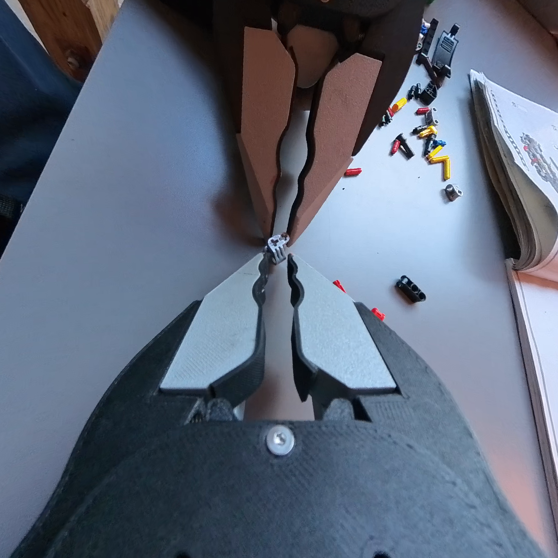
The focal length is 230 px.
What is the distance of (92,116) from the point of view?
152mm

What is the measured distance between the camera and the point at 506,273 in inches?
8.60

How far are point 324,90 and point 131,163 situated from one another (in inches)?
4.90

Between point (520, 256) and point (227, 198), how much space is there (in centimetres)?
26.2

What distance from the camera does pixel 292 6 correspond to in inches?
3.95

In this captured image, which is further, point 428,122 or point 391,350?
point 428,122

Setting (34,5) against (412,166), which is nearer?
(412,166)

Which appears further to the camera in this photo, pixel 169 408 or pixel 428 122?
pixel 428 122

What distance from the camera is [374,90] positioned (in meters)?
0.11

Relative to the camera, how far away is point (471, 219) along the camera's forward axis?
0.740 feet

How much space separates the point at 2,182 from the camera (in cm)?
14.0

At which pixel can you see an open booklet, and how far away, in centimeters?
(513, 168), 23.3 centimeters

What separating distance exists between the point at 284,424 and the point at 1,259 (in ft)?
0.54

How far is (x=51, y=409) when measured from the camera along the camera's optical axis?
0.11 metres

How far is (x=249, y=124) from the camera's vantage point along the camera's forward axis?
0.394 feet

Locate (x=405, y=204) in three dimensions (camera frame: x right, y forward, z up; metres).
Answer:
(0.113, 0.208, 0.066)

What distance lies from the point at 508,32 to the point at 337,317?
0.58m

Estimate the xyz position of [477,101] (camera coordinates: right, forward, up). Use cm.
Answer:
(23.4, 27.7, 21.0)
